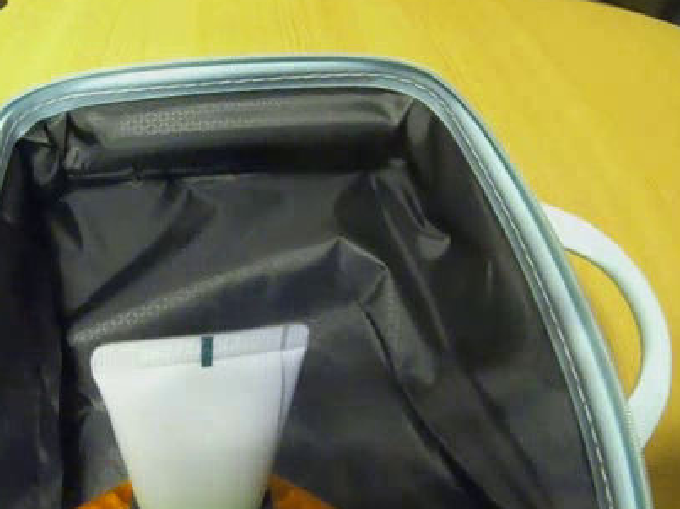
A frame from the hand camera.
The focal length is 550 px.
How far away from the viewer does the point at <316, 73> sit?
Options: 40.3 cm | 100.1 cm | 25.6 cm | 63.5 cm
25.6 cm
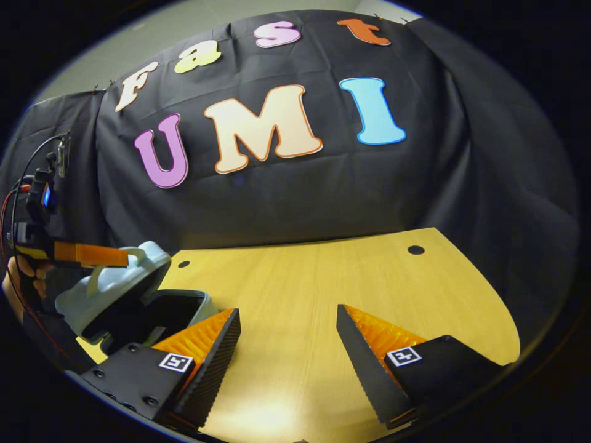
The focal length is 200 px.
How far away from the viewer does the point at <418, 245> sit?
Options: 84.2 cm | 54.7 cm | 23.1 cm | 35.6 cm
54.7 cm
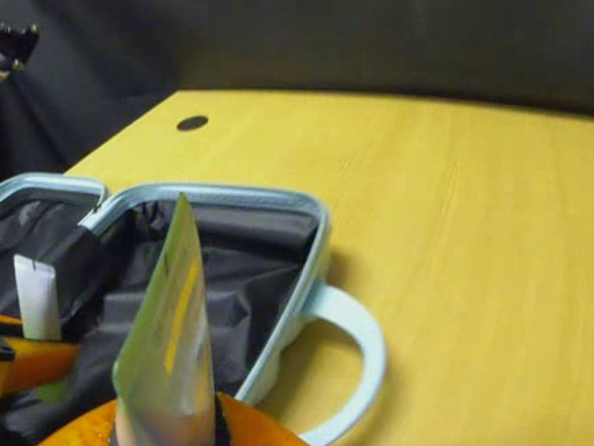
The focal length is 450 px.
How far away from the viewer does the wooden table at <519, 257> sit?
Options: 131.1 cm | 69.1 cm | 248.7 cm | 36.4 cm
36.4 cm
